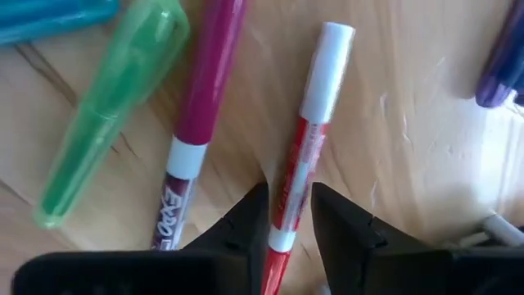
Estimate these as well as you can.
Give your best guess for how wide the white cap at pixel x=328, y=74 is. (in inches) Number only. 0.4
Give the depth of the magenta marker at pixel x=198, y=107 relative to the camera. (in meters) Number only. 0.080
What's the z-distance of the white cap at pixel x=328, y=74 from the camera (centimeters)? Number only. 8.7
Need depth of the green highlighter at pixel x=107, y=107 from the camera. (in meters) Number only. 0.075
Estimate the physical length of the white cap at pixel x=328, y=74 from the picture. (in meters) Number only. 0.032
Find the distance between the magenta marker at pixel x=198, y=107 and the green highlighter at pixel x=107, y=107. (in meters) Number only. 0.025
